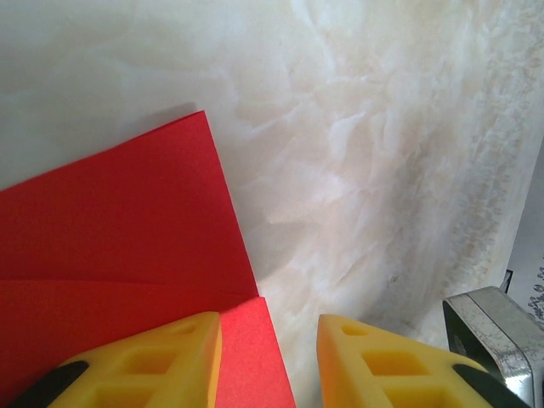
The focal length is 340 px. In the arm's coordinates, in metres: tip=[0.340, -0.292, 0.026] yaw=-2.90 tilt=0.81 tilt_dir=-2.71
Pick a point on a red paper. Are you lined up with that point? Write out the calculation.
Red paper: pixel (138, 212)
Where the gripper would land, going straight down: (251, 317)
Error right in the image: about -0.029 m
Error up in the image: about 0.039 m
Image right, in the arm's axes = (cos(yaw), sin(yaw)) = (cos(-2.90), sin(-2.90)) = (-0.971, -0.239)
Image up, in the arm's axes = (-sin(yaw), cos(yaw)) = (0.239, -0.971)
Move = error right * image right + error up * image up = -0.029 * (-0.971, -0.239) + 0.039 * (0.239, -0.971) = (0.037, -0.031) m
Target = tip + move = (0.340, -0.292) + (0.037, -0.031) = (0.377, -0.323) m
Length of the move = sqrt(0.037^2 + (-0.031)^2) = 0.048 m
Lined up (within 0.02 m)? 0.048 >= 0.02, so no
